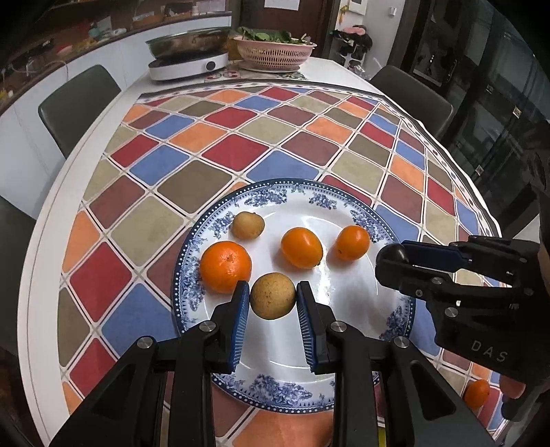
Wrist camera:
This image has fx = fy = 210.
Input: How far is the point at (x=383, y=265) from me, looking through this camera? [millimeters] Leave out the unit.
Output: 125
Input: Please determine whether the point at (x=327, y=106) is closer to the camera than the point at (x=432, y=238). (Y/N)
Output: N
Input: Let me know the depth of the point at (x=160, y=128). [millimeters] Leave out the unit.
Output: 290
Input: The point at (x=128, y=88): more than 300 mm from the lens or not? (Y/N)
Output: Y
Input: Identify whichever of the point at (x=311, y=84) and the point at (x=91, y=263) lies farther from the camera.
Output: point at (x=311, y=84)
